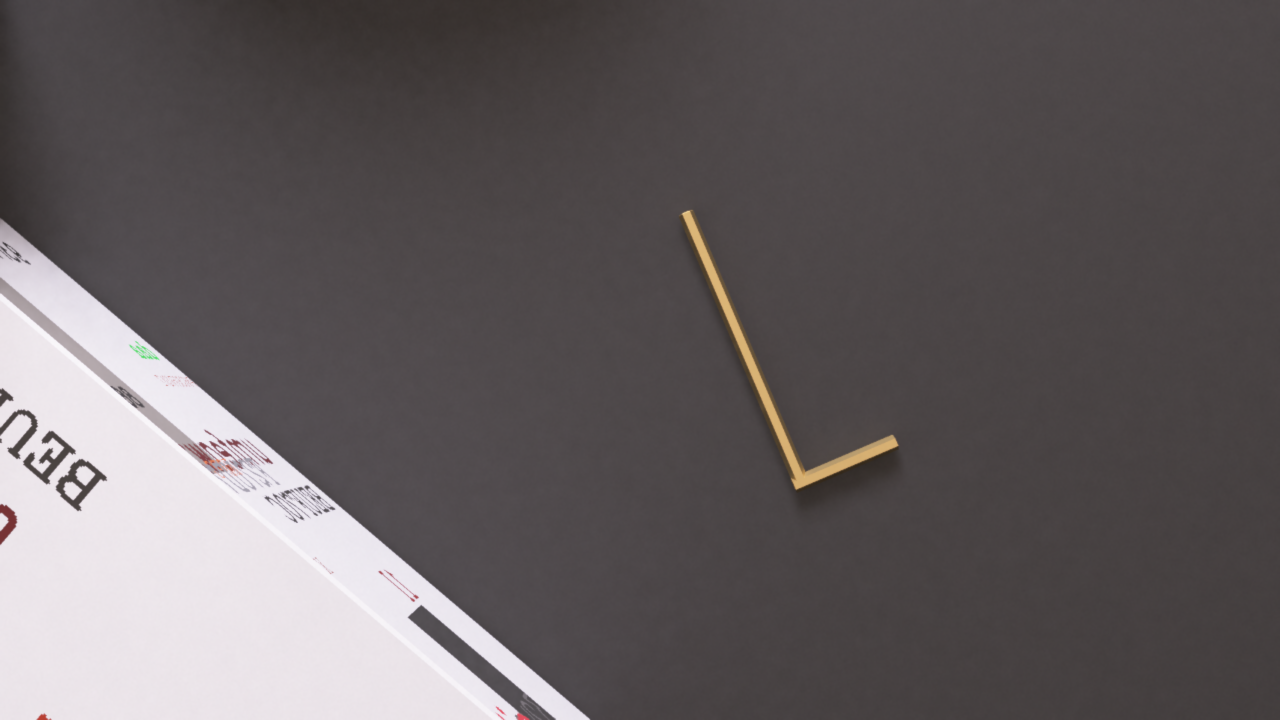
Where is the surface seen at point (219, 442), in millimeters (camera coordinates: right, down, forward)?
(-85, 17, 386)

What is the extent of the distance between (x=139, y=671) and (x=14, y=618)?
0.98 inches

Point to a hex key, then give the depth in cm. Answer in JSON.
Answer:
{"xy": [761, 383], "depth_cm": 42.5}

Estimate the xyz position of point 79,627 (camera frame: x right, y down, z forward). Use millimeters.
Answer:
(-103, 49, 351)

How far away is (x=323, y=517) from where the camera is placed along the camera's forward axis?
1.310 ft

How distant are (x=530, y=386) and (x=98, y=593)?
0.372 feet

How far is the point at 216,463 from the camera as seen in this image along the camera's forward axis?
0.364 metres

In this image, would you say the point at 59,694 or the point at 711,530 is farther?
the point at 711,530

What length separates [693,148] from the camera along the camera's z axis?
42.9cm

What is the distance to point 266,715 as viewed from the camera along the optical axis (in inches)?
13.82

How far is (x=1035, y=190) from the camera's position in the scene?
0.429m

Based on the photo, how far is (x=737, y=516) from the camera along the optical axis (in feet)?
1.402

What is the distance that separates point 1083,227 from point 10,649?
0.799ft

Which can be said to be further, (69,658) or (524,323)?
(524,323)

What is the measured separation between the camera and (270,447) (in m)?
0.428

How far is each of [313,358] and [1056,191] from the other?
0.171 meters

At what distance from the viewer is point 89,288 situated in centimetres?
42.9

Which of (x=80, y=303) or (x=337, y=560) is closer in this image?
(x=337, y=560)
